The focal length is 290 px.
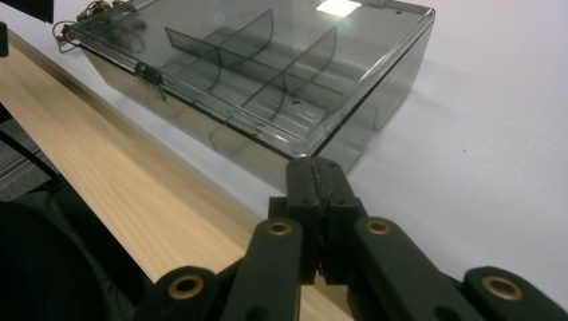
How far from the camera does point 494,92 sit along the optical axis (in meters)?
0.179

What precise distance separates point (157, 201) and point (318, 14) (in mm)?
167

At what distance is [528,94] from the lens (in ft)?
0.575

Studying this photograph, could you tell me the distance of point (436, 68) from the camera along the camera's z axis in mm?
199

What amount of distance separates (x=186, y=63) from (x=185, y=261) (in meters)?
0.154

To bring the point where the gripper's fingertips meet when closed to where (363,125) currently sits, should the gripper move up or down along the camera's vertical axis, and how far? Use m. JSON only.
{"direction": "up", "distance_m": 0.023}

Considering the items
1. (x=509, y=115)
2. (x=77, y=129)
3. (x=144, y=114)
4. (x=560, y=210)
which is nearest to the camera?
(x=560, y=210)

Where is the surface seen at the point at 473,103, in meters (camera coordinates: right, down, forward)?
(0.116, -0.035, 0.176)

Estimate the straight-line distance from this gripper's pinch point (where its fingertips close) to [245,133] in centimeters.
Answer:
3.2

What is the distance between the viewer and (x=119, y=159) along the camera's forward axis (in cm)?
20.5

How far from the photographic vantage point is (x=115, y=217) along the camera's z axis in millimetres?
175

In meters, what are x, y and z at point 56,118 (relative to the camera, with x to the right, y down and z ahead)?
(-0.192, -0.036, 0.244)

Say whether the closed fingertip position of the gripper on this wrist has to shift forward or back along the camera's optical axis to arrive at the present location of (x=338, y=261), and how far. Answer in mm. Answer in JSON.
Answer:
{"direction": "back", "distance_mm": 37}

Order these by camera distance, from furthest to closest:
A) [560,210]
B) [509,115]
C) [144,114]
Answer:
1. [144,114]
2. [509,115]
3. [560,210]

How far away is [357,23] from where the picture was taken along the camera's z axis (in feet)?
0.628

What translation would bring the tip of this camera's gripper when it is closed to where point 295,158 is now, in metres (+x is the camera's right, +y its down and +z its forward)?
(-0.005, -0.007, -0.019)

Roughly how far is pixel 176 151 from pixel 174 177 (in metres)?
0.017

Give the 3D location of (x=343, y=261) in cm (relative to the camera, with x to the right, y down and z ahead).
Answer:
(1.6, 2.6, 7.5)

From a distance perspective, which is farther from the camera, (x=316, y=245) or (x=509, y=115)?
(x=509, y=115)

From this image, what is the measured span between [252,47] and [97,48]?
0.105 m

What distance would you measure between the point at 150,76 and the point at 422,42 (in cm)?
14.7

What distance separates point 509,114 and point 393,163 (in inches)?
3.09

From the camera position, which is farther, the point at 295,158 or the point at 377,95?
the point at 377,95

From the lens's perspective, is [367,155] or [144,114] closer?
[367,155]

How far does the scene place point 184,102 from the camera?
0.138 meters

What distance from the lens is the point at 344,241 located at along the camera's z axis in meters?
0.074

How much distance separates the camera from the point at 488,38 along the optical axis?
0.699 ft
